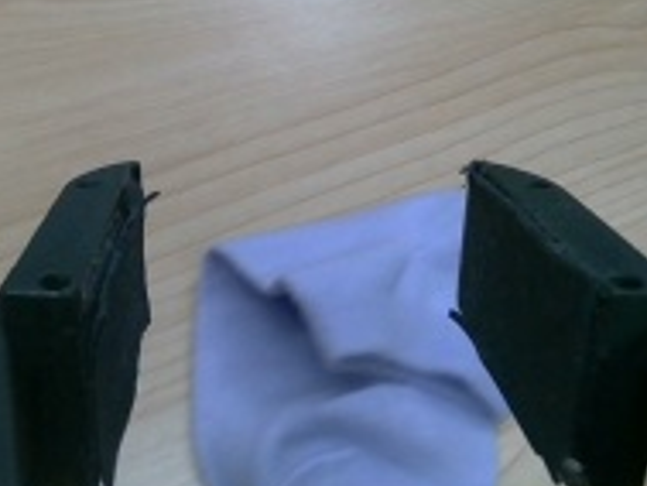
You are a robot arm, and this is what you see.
### Of pixel (477, 292) and pixel (391, 200), which one is farther from the camera?
Pixel (391, 200)

### Straight-line distance, pixel (302, 11) to pixel (347, 261)? A rough figure will do.
About 14 cm

### How far does pixel (402, 97) sit from pixel (391, 200)? A rough figure will do.
About 5 cm

### Measure how far pixel (87, 155) and pixel (477, 292) are from each other. A rough figure will do.
About 17 cm

### ok so pixel (412, 200) and pixel (402, 97), which one is further away from the camera in this shot
Pixel (402, 97)

